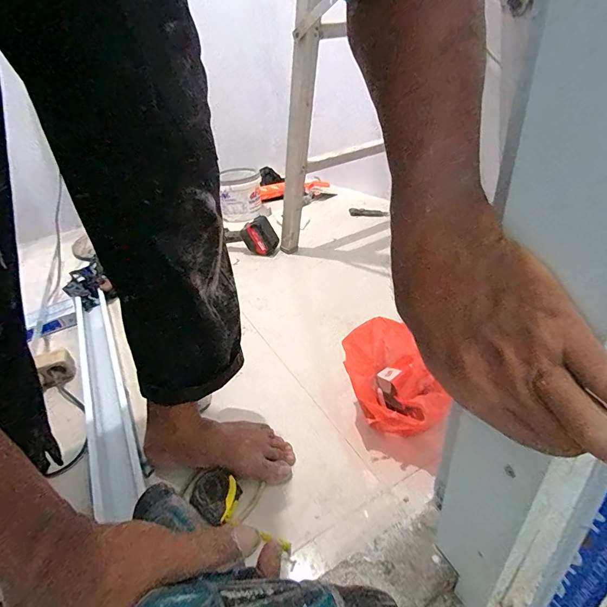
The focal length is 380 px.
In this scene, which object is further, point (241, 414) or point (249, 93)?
point (249, 93)

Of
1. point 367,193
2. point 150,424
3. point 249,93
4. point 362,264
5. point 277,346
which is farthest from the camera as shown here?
point 249,93

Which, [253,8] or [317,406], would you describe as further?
[253,8]

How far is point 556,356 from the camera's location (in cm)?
20.7

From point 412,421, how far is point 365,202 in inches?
52.21

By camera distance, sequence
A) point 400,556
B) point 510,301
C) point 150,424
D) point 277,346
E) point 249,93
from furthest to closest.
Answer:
point 249,93 → point 277,346 → point 150,424 → point 400,556 → point 510,301

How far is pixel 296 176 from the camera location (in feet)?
3.785

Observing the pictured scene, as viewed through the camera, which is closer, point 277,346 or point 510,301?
point 510,301

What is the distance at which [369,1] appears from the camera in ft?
0.849

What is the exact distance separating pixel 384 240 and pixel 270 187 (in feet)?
2.339

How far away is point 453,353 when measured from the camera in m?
0.236

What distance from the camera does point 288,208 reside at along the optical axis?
1.249 meters

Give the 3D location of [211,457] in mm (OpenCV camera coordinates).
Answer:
(-144, 239, 596)

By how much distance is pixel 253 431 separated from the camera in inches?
26.36

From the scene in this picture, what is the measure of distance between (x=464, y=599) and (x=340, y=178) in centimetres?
162.2

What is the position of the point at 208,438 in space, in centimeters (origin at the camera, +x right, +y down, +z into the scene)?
(-15.1, 21.5, 60.8)

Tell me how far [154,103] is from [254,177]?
1.242 metres

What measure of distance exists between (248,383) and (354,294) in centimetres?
41.8

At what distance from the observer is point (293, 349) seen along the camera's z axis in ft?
2.968

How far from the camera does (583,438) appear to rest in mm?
201

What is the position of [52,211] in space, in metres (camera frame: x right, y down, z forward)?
(-0.845, -0.310, 1.290)

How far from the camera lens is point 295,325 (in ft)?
3.220

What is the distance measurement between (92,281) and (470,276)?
117.4 cm
